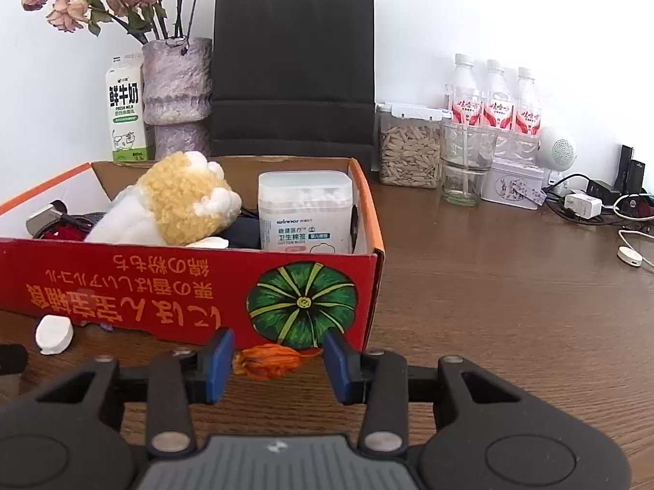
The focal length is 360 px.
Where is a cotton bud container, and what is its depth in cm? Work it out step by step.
Pixel: (305, 210)
Edge pixels: (258, 210), (352, 212)
Size in the image = √((352 - 258)² + (212 - 210)²) = 94 px
Physical size ≈ 6.4 cm
Depth = focal length × physical size / size in the image = 360 × 6.4 / 94 = 24.5 cm
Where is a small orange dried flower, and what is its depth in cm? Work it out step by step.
Pixel: (272, 360)
Edge pixels: (275, 344), (275, 379)
Size in the image = 379 - 344 = 35 px
Physical size ≈ 1.4 cm
Depth = focal length × physical size / size in the image = 360 × 1.4 / 35 = 14.4 cm
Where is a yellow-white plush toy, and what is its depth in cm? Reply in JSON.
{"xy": [176, 205], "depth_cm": 21.1}
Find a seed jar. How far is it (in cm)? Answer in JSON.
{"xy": [409, 149], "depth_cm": 50.3}
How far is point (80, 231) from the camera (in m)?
0.289
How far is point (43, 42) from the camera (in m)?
0.649
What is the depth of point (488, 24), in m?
0.463
